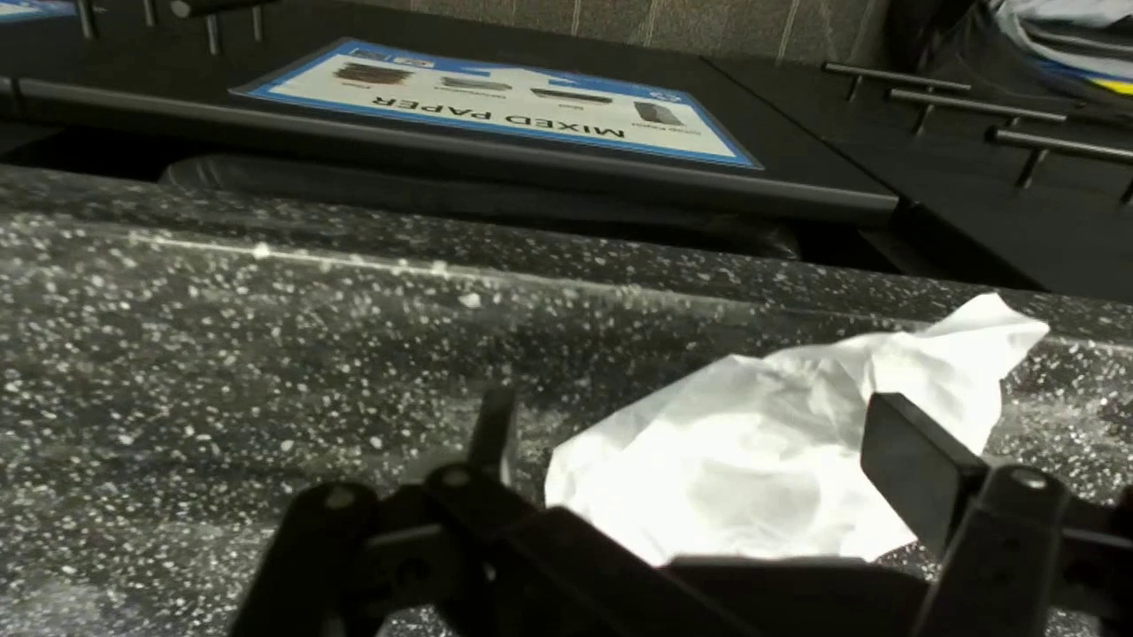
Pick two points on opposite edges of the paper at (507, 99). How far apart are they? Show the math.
Real size ~ 28.2 cm
Edge pixels: (293, 68), (725, 132)
Size in pixels = sqrt((725 - 293)**2 + (132 - 68)**2) = 437 px
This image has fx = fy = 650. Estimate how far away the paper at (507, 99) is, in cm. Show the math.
Depth = focal length * real size / size in pixels = 650 * 28.2 / 437 = 41.9 cm
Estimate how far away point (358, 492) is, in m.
0.109
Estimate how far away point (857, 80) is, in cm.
66.1
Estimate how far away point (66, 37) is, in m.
0.407
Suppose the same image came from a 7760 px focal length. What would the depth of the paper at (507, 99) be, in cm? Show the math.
Depth = focal length * real size / size in pixels = 7760 * 28.2 / 437 = 500.8 cm
